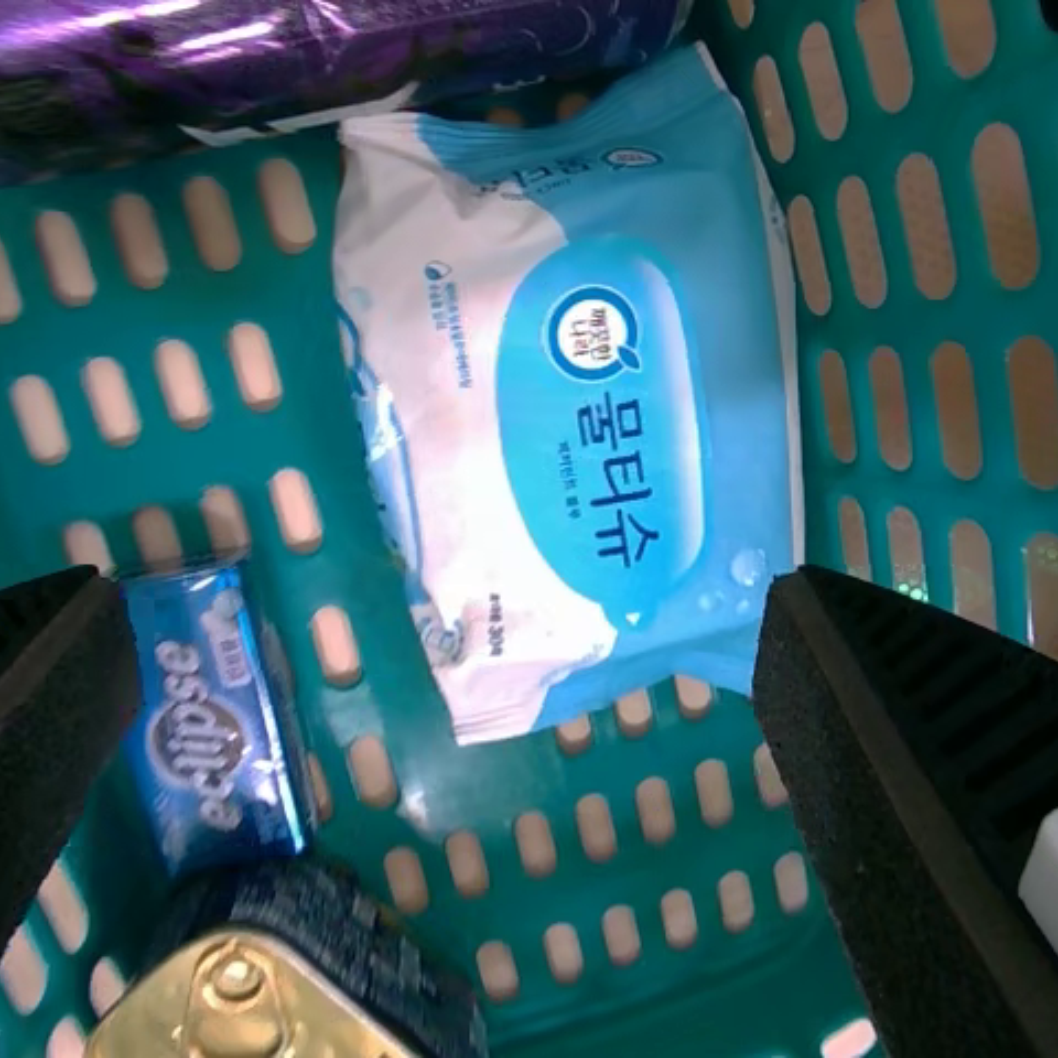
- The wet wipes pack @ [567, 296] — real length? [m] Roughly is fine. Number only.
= 0.14
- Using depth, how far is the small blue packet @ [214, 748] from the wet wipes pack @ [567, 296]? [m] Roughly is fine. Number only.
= 0.13
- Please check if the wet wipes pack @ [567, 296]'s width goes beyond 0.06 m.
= yep
